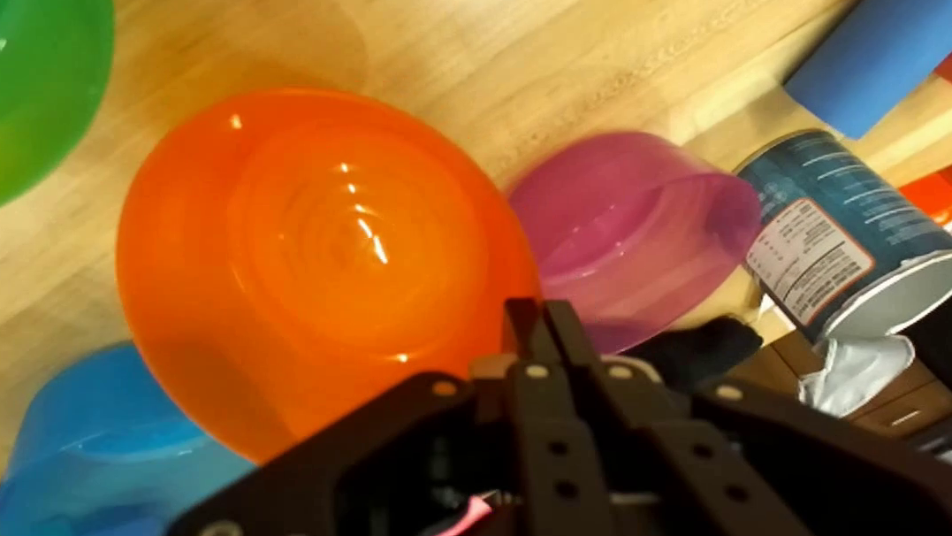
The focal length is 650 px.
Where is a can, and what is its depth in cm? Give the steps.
Pixel: (859, 265)
Edge pixels: (739, 172), (919, 317)
Apparent size = √((919 − 739)² + (317 − 172)²) = 231 px
True size ≈ 10.7 cm
Depth = focal length × true size / apparent size = 650 × 10.7 / 231 = 30.1 cm
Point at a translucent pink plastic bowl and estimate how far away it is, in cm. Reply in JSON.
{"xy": [639, 218], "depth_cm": 31.5}
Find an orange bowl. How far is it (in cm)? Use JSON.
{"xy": [324, 256], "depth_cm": 20.9}
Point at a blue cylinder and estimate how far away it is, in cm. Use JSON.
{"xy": [925, 6], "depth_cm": 23.6}
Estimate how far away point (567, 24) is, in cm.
22.4
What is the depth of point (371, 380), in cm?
21.3
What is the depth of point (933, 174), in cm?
40.1
